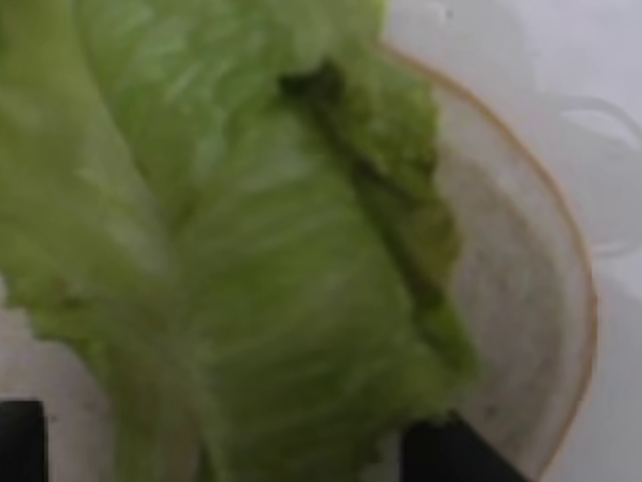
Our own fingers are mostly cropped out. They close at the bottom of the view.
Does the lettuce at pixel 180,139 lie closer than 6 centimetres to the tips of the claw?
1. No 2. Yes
2
